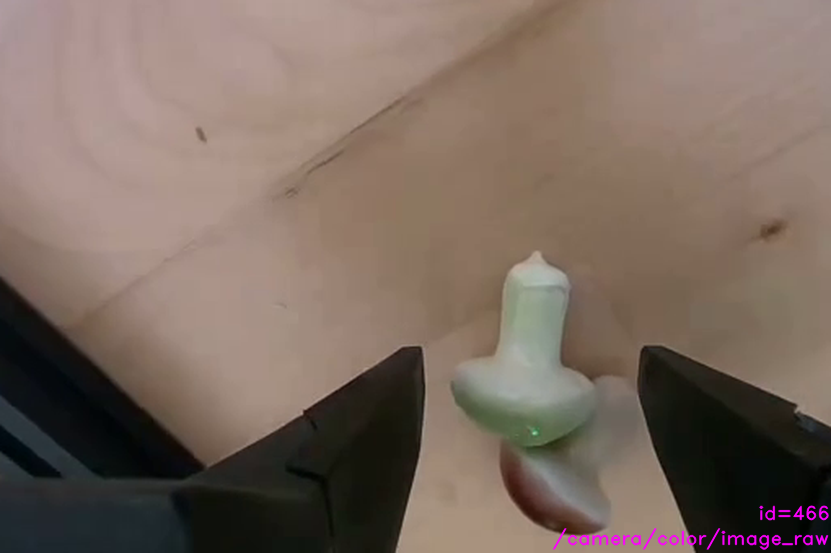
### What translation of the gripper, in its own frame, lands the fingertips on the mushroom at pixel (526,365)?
0.2 centimetres to the left, 0.5 centimetres up, 0.3 centimetres back

